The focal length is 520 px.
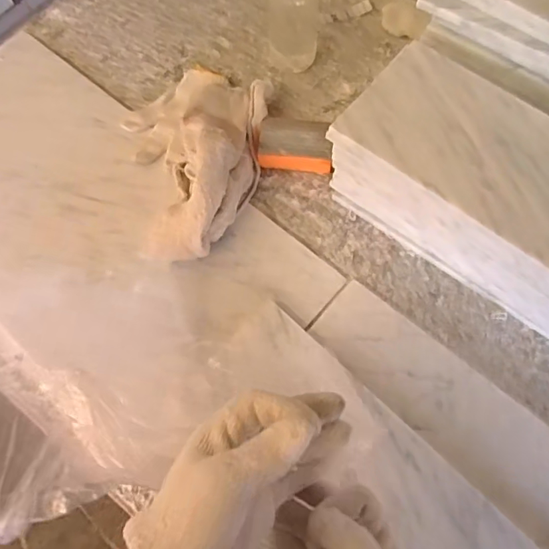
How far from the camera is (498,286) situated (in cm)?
56.3

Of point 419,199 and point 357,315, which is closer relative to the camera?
point 419,199

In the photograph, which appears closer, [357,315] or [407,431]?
[407,431]

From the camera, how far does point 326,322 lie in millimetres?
581

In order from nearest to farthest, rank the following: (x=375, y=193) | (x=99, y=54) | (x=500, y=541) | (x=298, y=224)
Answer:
(x=500, y=541)
(x=375, y=193)
(x=298, y=224)
(x=99, y=54)

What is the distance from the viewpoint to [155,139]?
0.674 m

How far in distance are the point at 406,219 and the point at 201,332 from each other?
0.845ft

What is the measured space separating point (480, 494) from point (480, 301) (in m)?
0.215

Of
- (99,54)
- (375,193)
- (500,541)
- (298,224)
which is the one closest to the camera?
(500,541)

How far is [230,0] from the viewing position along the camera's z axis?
79.0 centimetres

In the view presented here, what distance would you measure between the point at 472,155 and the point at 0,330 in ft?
1.796

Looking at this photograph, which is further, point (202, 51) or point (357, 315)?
point (202, 51)

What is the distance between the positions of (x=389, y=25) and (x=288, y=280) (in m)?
0.434

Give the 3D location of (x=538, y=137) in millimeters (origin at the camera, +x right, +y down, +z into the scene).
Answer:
(263, -136, 513)

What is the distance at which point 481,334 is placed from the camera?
0.586 m

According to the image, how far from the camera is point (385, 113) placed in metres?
0.515

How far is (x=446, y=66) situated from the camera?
21.45 inches

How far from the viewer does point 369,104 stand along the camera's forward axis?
52.1 cm

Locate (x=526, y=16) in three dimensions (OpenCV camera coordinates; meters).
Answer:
(0.243, -0.248, 0.497)

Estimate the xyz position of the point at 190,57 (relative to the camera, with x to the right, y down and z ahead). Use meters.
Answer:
(-0.122, -0.316, 0.750)

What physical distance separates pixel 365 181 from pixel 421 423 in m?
0.265

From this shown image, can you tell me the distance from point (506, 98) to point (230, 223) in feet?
1.056

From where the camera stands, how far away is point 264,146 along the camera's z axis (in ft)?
2.155
